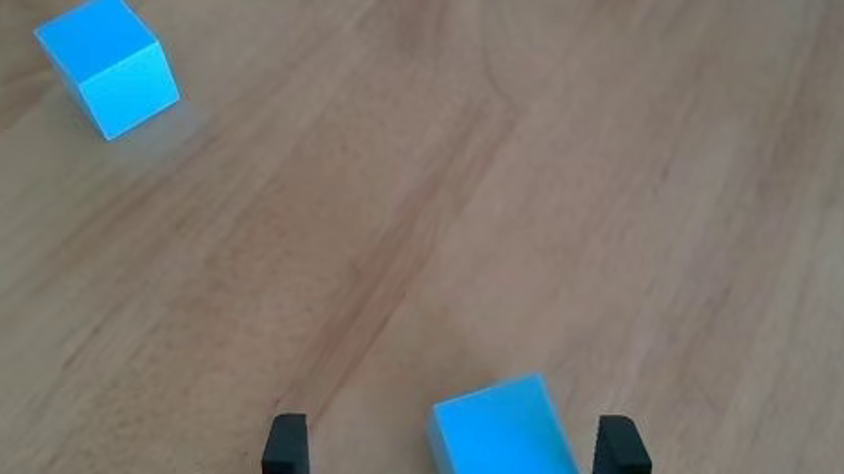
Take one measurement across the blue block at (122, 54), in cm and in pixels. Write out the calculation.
Real size ≈ 3.2 cm
Opposite edges: (70, 89), (153, 34)
Apparent size = √((153 − 70)² + (89 − 34)²) = 100 px
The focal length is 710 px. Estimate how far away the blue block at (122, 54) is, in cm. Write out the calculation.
Depth = focal length × real size / apparent size = 710 × 3.2 / 100 = 22.7 cm
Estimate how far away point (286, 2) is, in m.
0.28
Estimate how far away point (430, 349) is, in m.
0.22
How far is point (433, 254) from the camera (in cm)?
23.7
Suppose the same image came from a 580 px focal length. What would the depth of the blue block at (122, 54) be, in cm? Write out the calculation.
Depth = focal length × real size / apparent size = 580 × 3.2 / 100 = 18.6 cm
